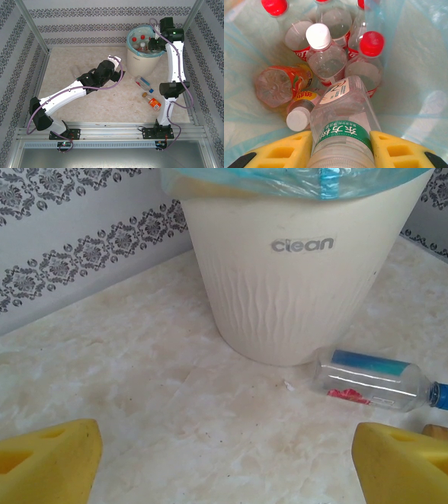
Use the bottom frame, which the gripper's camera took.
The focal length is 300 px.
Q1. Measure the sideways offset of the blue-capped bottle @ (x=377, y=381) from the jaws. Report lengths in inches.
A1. 7.2 in to the right

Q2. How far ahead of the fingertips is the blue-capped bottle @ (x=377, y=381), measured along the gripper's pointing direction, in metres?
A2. about 0.226 m

